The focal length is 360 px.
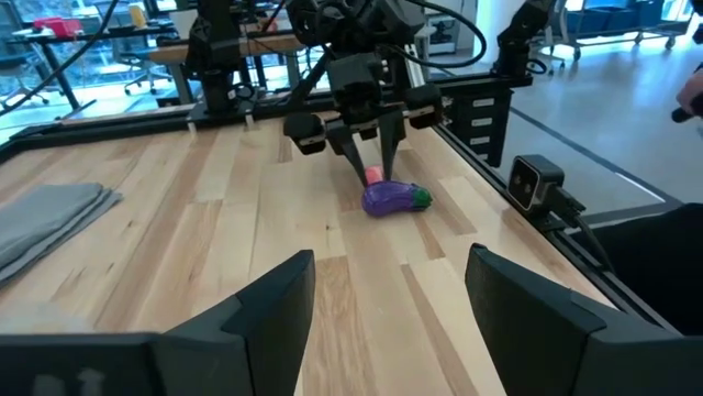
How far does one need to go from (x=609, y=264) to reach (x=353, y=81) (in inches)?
11.81

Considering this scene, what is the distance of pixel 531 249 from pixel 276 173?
1.095 feet

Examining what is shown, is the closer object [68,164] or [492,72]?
[68,164]

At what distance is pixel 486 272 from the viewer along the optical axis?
91mm

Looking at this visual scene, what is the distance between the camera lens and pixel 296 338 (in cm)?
8.4

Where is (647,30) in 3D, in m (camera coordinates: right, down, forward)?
(3.667, -2.144, 4.418)

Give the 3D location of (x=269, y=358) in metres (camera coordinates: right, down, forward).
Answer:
(-0.016, 0.030, 0.068)

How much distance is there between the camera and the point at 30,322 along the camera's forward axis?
29.5cm

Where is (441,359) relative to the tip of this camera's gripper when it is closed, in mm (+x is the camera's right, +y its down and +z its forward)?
(49, 90, 135)

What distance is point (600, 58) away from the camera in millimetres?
4604

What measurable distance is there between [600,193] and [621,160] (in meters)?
0.514

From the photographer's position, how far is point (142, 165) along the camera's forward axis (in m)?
0.558

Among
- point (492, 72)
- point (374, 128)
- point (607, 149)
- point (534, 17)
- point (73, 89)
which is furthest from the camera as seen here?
point (73, 89)

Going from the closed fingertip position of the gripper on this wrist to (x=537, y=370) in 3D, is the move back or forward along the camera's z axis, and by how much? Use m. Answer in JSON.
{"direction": "back", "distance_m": 0.039}

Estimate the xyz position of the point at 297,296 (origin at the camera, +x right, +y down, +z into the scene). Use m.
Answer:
(-0.014, 0.022, 0.084)

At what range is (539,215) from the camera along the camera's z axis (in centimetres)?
35.9

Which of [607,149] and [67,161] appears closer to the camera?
[67,161]

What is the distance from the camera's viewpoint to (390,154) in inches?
16.45

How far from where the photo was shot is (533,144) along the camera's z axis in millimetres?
2579

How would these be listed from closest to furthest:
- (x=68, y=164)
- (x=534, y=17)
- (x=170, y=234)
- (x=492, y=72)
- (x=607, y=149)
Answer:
(x=170, y=234) < (x=68, y=164) < (x=534, y=17) < (x=492, y=72) < (x=607, y=149)

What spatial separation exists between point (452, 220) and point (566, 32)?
5.169 m

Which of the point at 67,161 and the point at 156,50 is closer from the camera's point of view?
the point at 67,161

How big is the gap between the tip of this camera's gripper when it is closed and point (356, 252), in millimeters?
239

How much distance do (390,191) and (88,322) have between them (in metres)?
0.295

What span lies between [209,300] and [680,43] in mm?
7002

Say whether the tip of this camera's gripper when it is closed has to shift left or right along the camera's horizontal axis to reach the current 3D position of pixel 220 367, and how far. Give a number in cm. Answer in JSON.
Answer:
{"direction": "left", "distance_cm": 2.9}

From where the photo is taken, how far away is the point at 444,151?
0.527 metres
